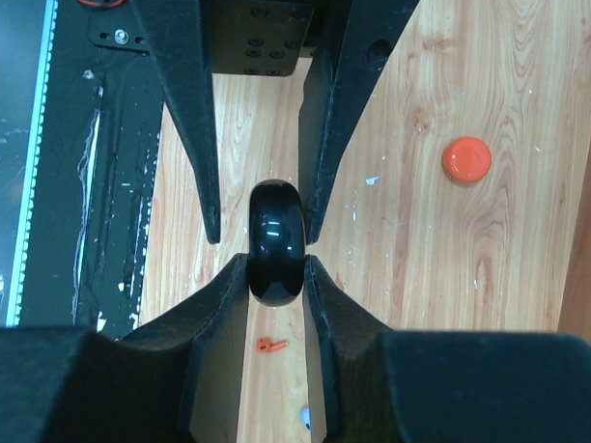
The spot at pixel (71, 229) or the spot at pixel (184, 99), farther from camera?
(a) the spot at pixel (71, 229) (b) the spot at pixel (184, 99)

a

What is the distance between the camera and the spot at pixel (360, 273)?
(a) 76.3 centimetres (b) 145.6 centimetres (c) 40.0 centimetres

c

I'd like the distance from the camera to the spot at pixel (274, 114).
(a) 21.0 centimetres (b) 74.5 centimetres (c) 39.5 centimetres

c

